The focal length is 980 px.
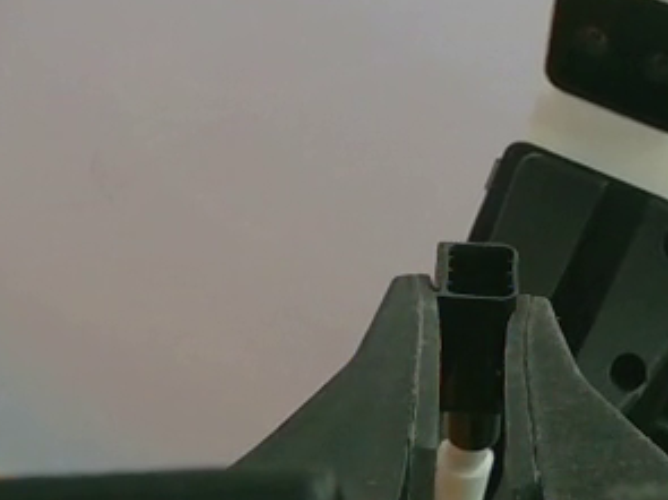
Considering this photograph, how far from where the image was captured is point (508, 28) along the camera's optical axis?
27.51 inches

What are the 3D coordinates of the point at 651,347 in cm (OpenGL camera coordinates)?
(7.1, -2.2, -21.3)

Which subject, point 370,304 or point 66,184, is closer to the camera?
point 370,304

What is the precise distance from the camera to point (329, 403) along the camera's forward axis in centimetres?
9.9

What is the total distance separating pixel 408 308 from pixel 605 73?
125mm

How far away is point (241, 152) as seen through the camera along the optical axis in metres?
0.759

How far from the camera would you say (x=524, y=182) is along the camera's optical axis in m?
0.230

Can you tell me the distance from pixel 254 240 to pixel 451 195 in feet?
0.507

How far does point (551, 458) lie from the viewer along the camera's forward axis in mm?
83

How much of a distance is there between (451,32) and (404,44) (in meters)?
0.037

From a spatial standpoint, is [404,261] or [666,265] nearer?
[666,265]

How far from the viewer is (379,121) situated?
0.728 m

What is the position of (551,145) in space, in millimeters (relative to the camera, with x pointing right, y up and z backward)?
(55, 26, -242)

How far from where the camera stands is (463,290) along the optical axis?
14.1 centimetres

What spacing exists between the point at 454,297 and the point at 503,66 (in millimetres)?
592

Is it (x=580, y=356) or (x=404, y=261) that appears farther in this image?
(x=404, y=261)

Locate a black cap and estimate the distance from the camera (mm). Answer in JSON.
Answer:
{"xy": [478, 288], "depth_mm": 142}

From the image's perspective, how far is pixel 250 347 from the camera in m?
0.762
